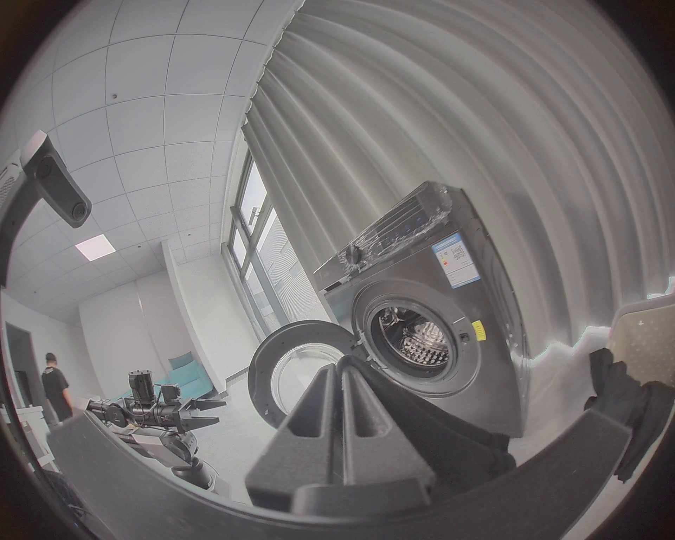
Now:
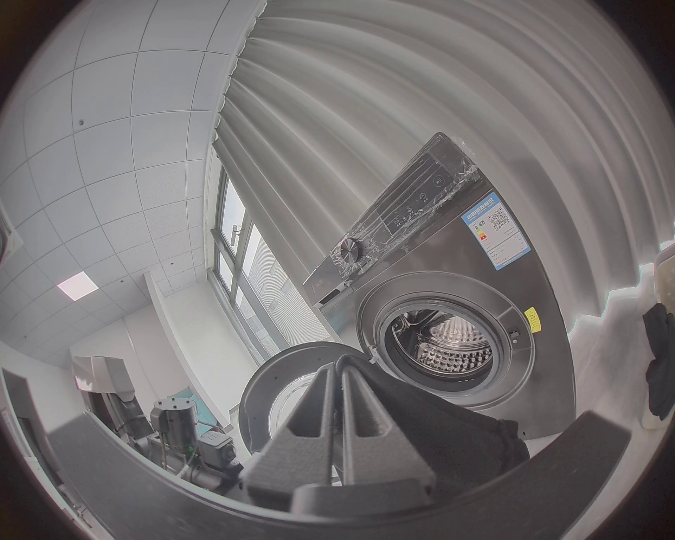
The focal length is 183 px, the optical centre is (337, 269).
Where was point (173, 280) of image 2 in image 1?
[188, 250]
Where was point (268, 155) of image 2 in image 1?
[294, 149]
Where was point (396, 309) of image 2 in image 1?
[382, 304]
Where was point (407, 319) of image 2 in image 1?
[397, 315]
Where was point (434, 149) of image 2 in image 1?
[420, 194]
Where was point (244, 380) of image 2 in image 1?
[244, 352]
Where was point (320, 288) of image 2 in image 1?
[326, 279]
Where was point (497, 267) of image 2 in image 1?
[453, 286]
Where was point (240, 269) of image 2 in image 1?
[255, 247]
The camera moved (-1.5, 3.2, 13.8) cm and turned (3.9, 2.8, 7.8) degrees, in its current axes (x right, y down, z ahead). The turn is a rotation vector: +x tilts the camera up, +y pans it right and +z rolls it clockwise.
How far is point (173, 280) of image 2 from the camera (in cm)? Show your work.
In image 1: (188, 250)
Lens distortion: too large to triangulate
Estimated depth ≈ 291.4 cm
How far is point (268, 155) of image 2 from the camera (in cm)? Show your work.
In image 1: (294, 149)
Lens distortion: too large to triangulate
Estimated depth ≈ 111.3 cm
